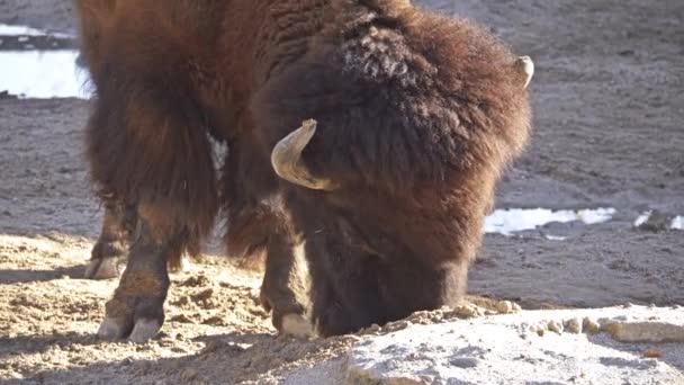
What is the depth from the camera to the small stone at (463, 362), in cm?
774.2
